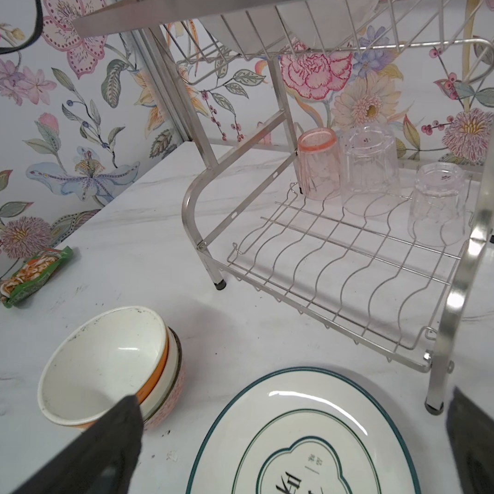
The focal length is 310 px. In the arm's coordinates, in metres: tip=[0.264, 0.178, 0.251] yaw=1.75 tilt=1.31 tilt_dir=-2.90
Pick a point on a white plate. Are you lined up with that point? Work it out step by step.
White plate: pixel (304, 456)
Going straight down, the gripper lands: below the picture
Error right in the picture ≈ -0.038 m
Error up in the picture ≈ 0.050 m
Picture right, in the arm's axes = (cos(yaw), sin(yaw)) = (cos(1.75), sin(1.75)) = (-0.178, 0.984)
Picture up, in the arm's axes = (-sin(yaw), cos(yaw)) = (-0.984, -0.178)
Move = error right · picture right + error up · picture up = -0.038 · (-0.178, 0.984) + 0.050 · (-0.984, -0.178) = (-0.042, -0.046) m
Target = tip + move = (0.264, 0.178) + (-0.042, -0.046) = (0.222, 0.132) m
Distance to move = √((-0.042)² + (-0.046)²) = 0.062 m
Lined up (within 0.02 m)? 0.062 ≥ 0.02, so no
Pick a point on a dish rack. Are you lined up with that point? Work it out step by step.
Dish rack: pixel (332, 246)
Going straight down, the gripper lands: below the picture
Error right in the picture ≈ 0.014 m
Error up in the picture ≈ 0.302 m
Picture right, in the arm's axes = (cos(yaw), sin(yaw)) = (cos(1.75), sin(1.75)) = (-0.178, 0.984)
Picture up, in the arm's axes = (-sin(yaw), cos(yaw)) = (-0.984, -0.178)
Move = error right · picture right + error up · picture up = 0.014 · (-0.178, 0.984) + 0.302 · (-0.984, -0.178) = (-0.300, -0.040) m
Target = tip + move = (0.264, 0.178) + (-0.300, -0.040) = (-0.036, 0.138) m
Distance to move = √((-0.300)² + (-0.040)²) = 0.303 m
Lined up (within 0.02 m)? 0.303 ≥ 0.02, so no
